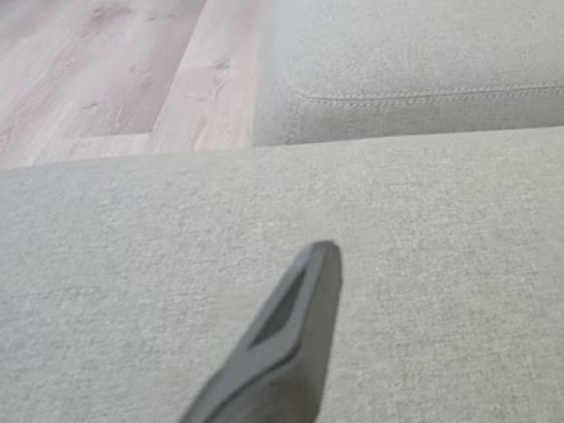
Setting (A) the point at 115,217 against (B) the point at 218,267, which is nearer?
(B) the point at 218,267

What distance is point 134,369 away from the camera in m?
0.28

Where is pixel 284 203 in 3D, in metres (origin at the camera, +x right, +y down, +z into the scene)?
(0.003, -0.005, 0.369)

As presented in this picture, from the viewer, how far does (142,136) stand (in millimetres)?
1301

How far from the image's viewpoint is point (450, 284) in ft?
0.92

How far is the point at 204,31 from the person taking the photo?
1.79 metres

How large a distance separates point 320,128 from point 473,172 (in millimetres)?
241

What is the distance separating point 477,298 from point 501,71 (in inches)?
14.65

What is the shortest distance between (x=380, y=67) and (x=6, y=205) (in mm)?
334

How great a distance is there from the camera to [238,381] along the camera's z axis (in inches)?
3.10

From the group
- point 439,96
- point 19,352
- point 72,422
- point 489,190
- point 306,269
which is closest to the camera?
point 306,269

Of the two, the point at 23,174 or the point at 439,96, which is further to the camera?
the point at 439,96

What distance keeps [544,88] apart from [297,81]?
0.24 metres

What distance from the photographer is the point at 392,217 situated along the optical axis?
335 mm

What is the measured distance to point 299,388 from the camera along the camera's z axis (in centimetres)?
8.3

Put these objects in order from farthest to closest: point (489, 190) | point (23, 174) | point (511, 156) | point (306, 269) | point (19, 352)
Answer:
point (23, 174) > point (511, 156) > point (489, 190) > point (19, 352) > point (306, 269)

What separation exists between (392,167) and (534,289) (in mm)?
147

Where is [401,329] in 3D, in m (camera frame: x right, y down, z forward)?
(0.050, 0.051, 0.264)

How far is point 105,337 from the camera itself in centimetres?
29.8

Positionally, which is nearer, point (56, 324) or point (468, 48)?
point (56, 324)

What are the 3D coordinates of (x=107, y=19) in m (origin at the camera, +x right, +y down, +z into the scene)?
(-0.480, -0.550, 1.948)

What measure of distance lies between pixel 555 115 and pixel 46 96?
48.53 inches

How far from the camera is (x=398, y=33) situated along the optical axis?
2.086ft
